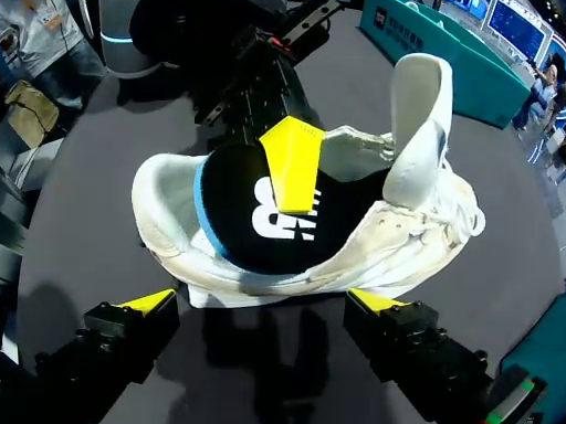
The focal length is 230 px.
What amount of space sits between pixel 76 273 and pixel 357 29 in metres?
0.764

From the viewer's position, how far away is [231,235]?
3.84 inches

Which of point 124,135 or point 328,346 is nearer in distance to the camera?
point 328,346

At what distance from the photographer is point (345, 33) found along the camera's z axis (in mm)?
438

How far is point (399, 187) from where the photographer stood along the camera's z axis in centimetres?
8.2

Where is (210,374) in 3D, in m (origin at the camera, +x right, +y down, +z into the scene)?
(-0.054, 0.131, 0.148)

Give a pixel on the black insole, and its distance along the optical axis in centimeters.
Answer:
(268,221), 10.2 centimeters

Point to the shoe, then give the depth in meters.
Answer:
(234, 276), 0.105 meters

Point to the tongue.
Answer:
(423,123)

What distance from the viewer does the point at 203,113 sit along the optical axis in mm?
161

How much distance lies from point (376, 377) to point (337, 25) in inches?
27.79

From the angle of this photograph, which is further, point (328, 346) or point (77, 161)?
point (77, 161)

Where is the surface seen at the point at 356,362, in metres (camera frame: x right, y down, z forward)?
(0.064, 0.125, 0.160)

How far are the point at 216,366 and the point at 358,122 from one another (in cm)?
31.1

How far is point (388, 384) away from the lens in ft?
0.492

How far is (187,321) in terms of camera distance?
0.166 meters

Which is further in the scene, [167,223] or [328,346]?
[328,346]

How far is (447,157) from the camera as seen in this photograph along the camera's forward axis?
10.66 inches

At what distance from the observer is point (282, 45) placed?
0.356ft

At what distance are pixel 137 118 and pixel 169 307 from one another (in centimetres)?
28.5
